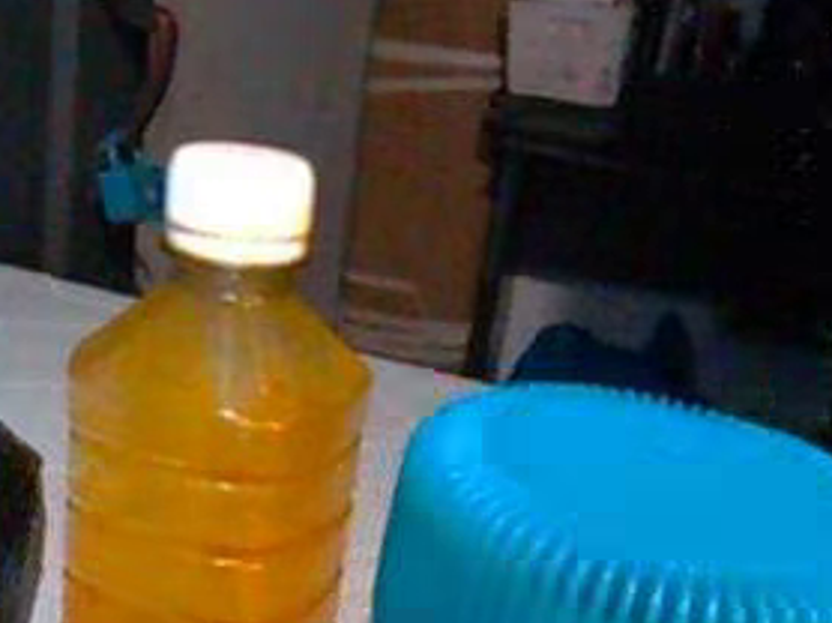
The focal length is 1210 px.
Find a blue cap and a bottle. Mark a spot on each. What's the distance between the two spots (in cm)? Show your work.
Blue cap: at (653, 612), depth ≈ 5.9 cm
Bottle: at (213, 399), depth ≈ 22.9 cm
Offset across the image ≈ 4.0 cm
Depth offset = 22.9 − 5.9 = 17.0 cm
Total distance = √(offset across the image² + depth offset²) = √(4.0² + 17.0²) = 17.5 cm
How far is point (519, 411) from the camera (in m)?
0.075
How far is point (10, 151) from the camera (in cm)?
93.2
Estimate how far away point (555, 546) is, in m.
0.061
